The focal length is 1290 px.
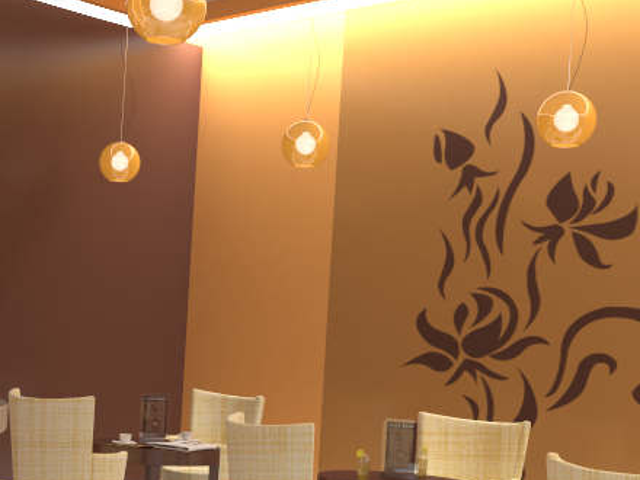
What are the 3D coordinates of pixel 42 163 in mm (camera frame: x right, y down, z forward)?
(-2049, -574, 9475)

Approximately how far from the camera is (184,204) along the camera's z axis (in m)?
10.6

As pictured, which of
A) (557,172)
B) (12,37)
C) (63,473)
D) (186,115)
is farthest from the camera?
(186,115)

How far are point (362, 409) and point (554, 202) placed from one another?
2031mm

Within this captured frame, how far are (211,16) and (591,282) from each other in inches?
146

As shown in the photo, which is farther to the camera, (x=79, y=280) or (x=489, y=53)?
(x=79, y=280)

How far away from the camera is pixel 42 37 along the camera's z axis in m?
9.49

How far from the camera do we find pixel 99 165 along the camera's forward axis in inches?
366

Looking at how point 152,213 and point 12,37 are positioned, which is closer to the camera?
point 12,37

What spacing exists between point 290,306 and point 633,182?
284cm

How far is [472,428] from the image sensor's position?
8.14m

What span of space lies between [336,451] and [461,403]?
114cm

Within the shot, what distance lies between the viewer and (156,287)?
34.0 feet

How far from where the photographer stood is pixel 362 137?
9576mm

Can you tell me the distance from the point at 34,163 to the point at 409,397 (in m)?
3.21

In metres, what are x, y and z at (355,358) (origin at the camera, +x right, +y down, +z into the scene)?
(0.26, 0.86, 9.41)

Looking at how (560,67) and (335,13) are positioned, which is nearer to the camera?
(560,67)

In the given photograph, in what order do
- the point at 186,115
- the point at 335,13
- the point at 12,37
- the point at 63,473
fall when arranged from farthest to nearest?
the point at 186,115 → the point at 335,13 → the point at 12,37 → the point at 63,473

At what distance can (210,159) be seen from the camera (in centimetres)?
1061

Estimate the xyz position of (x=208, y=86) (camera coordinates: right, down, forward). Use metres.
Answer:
(-0.92, -1.26, 10.71)

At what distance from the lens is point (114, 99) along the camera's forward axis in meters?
10.0

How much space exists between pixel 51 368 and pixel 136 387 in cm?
89

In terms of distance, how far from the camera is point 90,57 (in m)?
9.87
